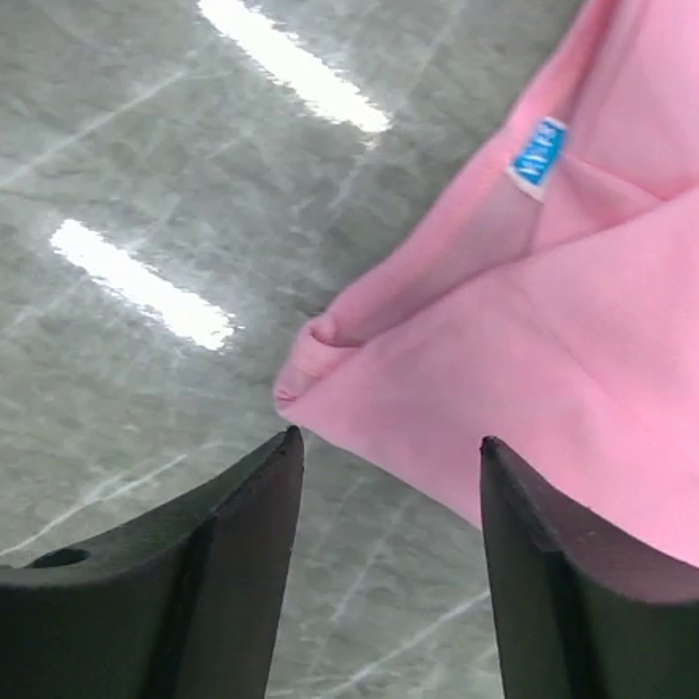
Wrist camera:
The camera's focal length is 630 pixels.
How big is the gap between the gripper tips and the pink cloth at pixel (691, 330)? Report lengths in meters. Roughly 0.153m
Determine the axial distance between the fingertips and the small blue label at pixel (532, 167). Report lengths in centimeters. Roughly 11.0cm
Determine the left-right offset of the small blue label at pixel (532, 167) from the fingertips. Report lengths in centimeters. Right 4.5cm
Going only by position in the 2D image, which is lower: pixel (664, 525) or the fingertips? Pixel (664, 525)
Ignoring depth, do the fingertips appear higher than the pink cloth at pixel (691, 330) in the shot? No
